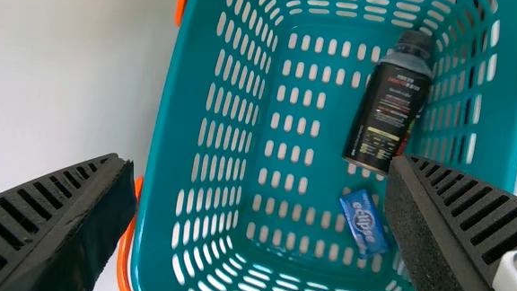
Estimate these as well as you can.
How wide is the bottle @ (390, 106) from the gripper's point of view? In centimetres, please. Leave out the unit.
6.2
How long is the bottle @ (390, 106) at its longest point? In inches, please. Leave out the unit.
6.5
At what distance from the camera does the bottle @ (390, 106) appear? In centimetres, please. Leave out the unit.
37.6
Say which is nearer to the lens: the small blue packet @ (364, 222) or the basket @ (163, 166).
basket
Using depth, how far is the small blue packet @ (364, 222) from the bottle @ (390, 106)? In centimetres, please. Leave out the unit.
14.0
